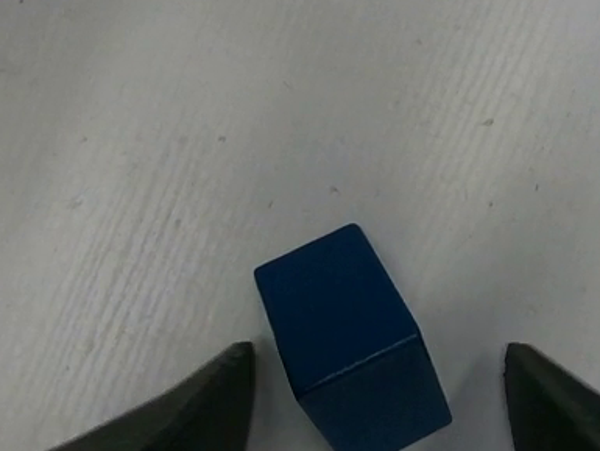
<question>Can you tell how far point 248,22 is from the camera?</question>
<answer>16.3 centimetres.</answer>
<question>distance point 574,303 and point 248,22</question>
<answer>11.2 centimetres.</answer>
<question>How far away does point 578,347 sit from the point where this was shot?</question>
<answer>15.2 centimetres.</answer>
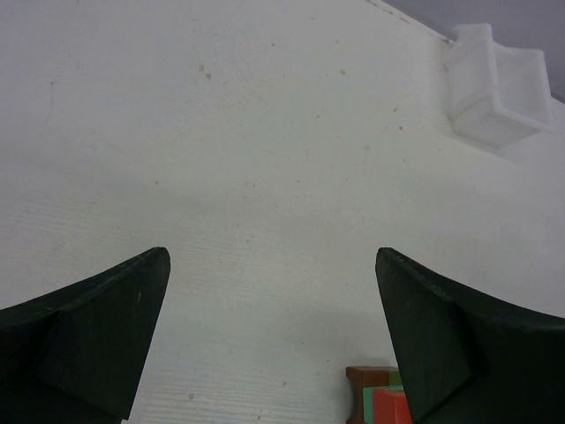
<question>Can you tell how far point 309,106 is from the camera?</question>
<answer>41.2 centimetres.</answer>
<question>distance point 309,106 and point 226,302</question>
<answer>24.6 centimetres.</answer>
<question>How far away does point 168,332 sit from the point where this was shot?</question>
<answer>29.1 centimetres.</answer>
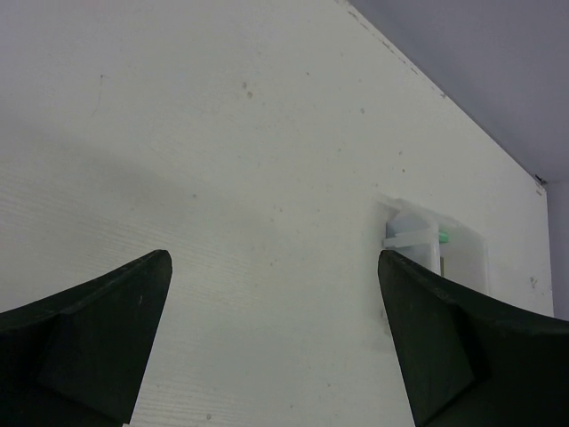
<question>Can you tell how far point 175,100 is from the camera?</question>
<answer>32.0 centimetres.</answer>
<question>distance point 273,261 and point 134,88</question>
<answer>20.3 centimetres.</answer>
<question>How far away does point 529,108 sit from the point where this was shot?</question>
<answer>64.7 centimetres.</answer>
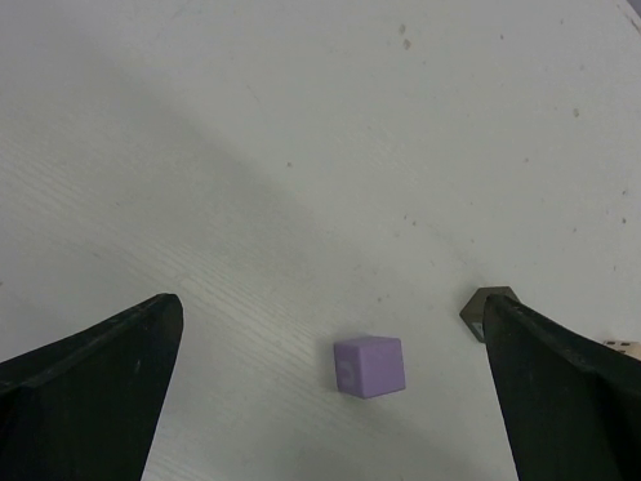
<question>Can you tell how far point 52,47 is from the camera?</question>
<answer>25.7 centimetres.</answer>
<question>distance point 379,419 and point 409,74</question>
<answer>23.4 centimetres.</answer>
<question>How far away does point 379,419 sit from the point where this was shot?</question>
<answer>30.8 centimetres.</answer>
